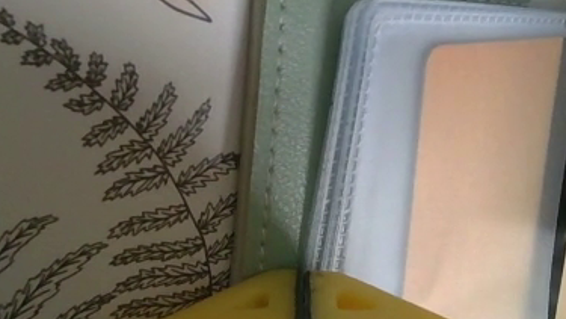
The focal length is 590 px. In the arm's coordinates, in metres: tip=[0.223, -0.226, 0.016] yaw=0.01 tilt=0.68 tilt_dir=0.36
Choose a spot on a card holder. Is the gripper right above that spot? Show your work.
Card holder: at (286, 130)
Going straight down, the gripper lands at: (284, 287)
Offset right in the picture ≈ -0.001 m
Offset up in the picture ≈ 0.028 m
Picture right, in the arm's axes = (cos(yaw), sin(yaw)) = (cos(0.01), sin(0.01)) = (1.000, 0.010)
Picture up, in the arm's axes = (-sin(yaw), cos(yaw)) = (-0.010, 1.000)
Move = offset right × picture right + offset up × picture up = -0.001 × (1.000, 0.010) + 0.028 × (-0.010, 1.000) = (-0.001, 0.028) m
Goal = tip + move = (0.223, -0.226) + (-0.001, 0.028) = (0.222, -0.198) m
Distance to move = √((-0.001)² + 0.028²) = 0.028 m
Lined up (within 0.02 m)? 0.028 ≥ 0.02, so no
